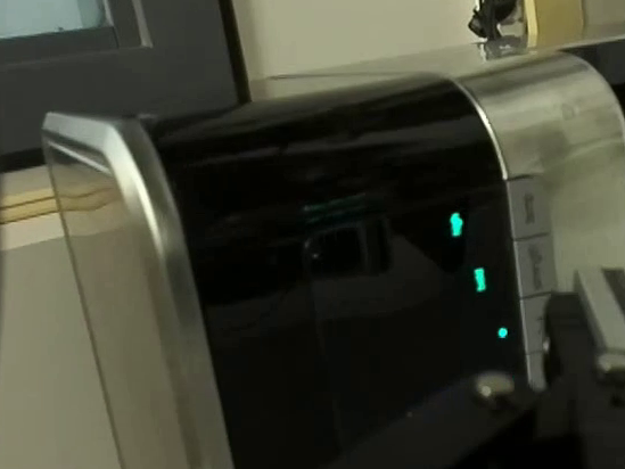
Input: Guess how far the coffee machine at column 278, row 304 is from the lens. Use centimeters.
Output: around 20.1 centimeters
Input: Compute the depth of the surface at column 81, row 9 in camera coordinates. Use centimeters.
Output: around 64.1 centimeters
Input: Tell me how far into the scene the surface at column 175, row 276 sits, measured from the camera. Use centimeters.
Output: around 19.5 centimeters
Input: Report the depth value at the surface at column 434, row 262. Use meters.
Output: around 0.209 meters
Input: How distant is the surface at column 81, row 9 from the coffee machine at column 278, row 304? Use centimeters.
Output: around 49.9 centimeters
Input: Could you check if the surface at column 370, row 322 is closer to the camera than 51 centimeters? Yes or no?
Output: yes
